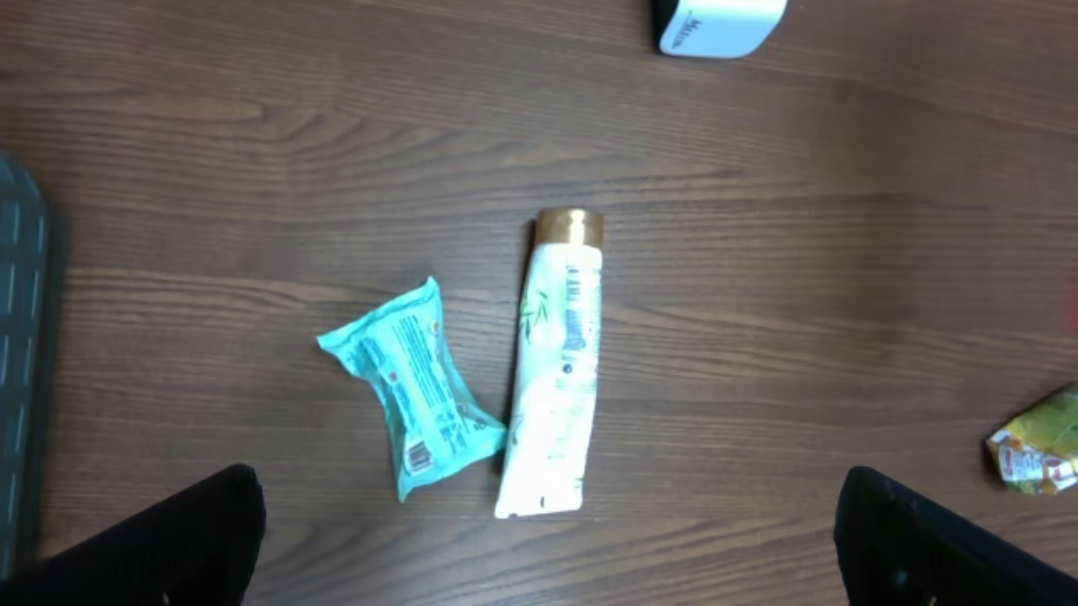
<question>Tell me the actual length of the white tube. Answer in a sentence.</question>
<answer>The actual length of the white tube is close to 20.8 centimeters.</answer>
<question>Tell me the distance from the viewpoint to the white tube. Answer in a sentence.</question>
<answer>Seen from the camera, the white tube lies at a depth of 36.7 centimeters.</answer>
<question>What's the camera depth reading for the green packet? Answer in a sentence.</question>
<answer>The z-distance from the camera to the green packet is 35.1 centimeters.</answer>
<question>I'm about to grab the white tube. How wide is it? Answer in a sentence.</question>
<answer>The width across the white tube works out to 5.4 centimeters.</answer>
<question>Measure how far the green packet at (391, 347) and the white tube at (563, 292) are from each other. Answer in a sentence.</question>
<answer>The green packet at (391, 347) and the white tube at (563, 292) sit about 11.8 centimeters from each other.</answer>
